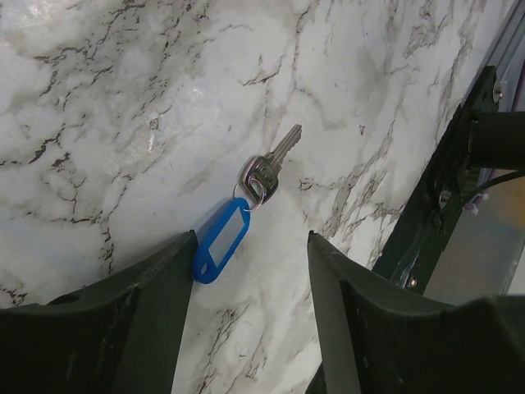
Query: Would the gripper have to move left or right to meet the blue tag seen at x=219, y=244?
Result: Hmm, left.
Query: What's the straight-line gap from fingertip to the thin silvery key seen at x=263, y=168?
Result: I'd put it at 4.5cm.
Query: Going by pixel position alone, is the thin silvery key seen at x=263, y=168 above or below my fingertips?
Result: In the photo, the thin silvery key seen at x=263, y=168 is above the fingertips.
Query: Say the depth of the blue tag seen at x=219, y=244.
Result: 16.2cm from the camera.
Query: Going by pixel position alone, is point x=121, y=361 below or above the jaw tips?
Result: In the picture, point x=121, y=361 is below the jaw tips.
